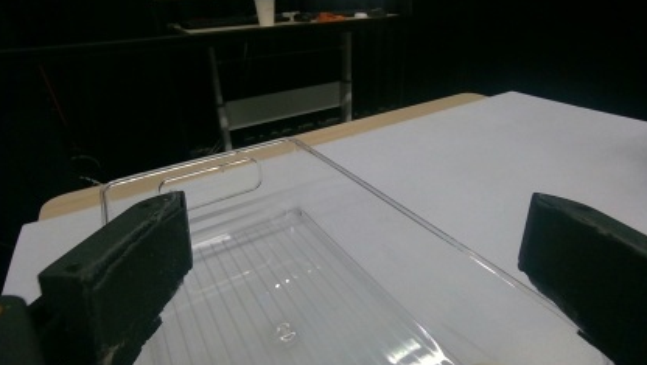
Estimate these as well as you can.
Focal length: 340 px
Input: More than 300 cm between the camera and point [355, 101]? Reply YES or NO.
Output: NO.
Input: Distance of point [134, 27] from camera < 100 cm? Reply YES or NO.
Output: NO.
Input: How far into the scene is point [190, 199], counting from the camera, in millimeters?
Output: 361
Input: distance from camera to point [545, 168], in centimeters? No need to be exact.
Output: 40
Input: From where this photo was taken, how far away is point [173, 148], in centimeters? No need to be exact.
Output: 151
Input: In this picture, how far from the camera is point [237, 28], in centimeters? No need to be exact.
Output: 142
